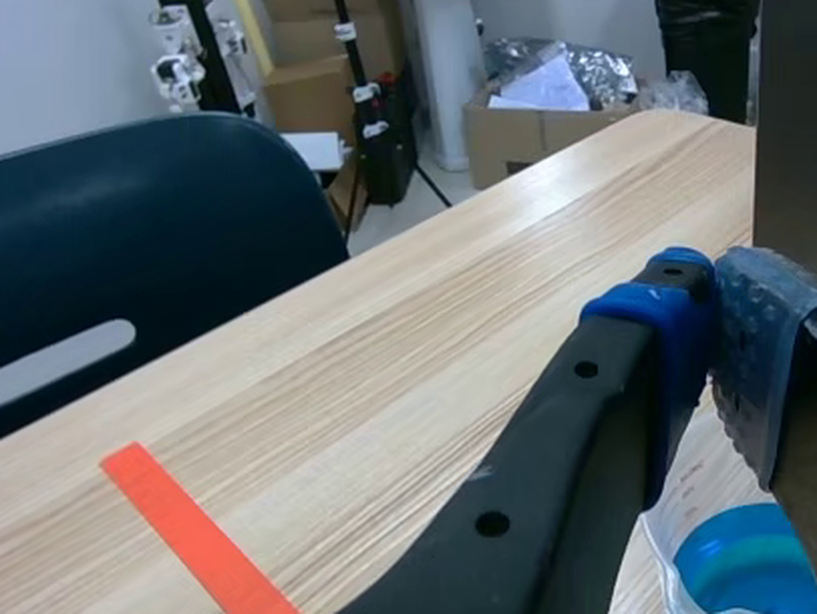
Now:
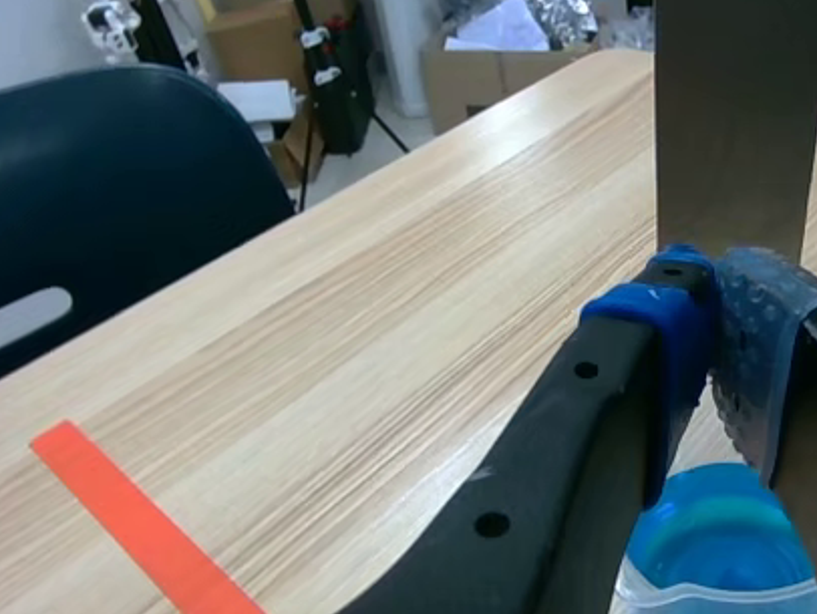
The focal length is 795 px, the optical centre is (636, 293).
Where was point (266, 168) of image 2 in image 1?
[326, 213]
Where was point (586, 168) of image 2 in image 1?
[632, 221]
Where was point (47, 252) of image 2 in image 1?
[119, 286]
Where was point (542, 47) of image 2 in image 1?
[582, 107]
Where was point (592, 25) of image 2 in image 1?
[632, 87]
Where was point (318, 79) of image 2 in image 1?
[367, 132]
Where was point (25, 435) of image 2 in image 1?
[95, 456]
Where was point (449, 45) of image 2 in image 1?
[493, 103]
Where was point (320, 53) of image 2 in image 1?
[370, 107]
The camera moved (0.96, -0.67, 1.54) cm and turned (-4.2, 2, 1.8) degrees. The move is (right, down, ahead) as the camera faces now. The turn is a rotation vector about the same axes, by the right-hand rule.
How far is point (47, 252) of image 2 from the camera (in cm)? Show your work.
Same point in image 1: (119, 286)
Lens distortion: too large to triangulate
Depth ≈ 58.6 cm
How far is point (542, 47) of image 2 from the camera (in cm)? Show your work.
Same point in image 1: (582, 107)
Lens distortion: small
Corrected for the turn = (582, 107) rotated by (4.2, -2, -1.8) degrees = (546, 46)
Shift in x = 546 − 542 = 4 px, too small to triangulate
Depth ≈ 214.5 cm
